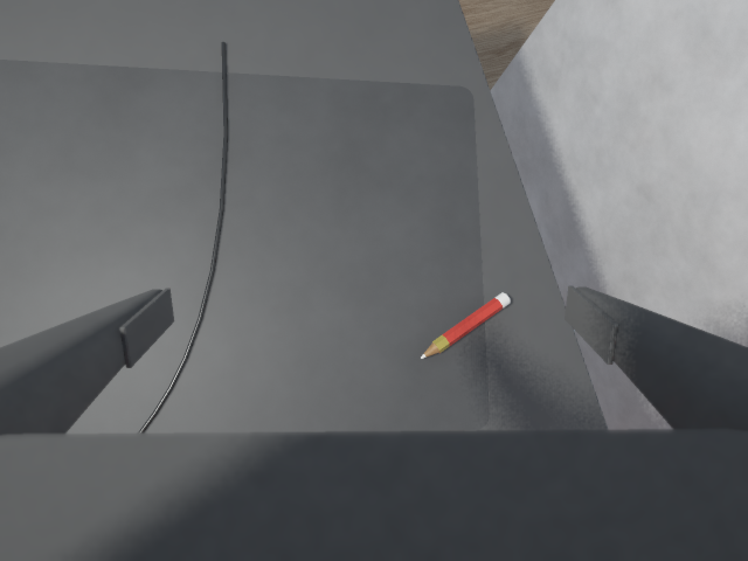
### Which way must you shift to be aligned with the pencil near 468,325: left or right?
Right, I think.

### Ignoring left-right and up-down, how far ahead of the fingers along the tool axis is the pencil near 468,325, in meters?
I'd say 0.248 meters.

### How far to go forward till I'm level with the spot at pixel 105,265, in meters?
Close to 0.243 meters.

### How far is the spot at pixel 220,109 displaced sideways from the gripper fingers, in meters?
For the spot at pixel 220,109: 0.119 meters to the left.

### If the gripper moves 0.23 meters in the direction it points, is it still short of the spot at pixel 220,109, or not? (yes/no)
Yes.

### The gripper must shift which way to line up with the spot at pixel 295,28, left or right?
From what I can see, left.

